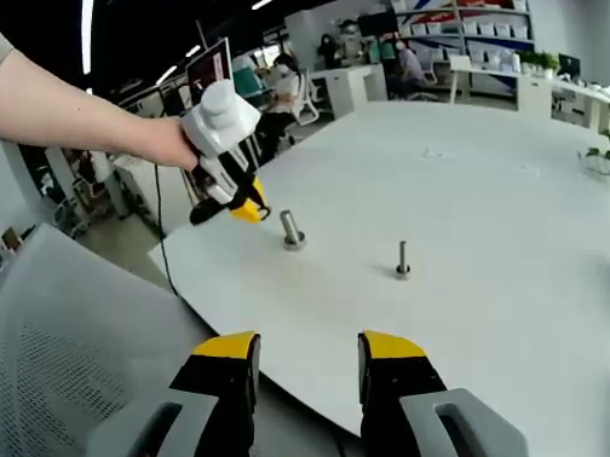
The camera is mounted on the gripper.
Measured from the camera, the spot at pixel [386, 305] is 29.2 centimetres away.
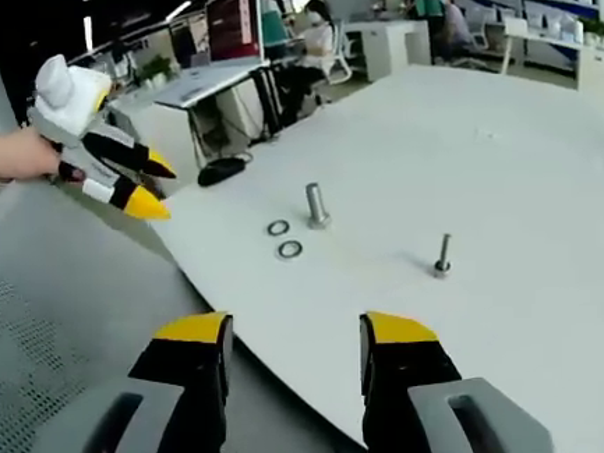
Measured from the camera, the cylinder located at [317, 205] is 40.4 centimetres away.
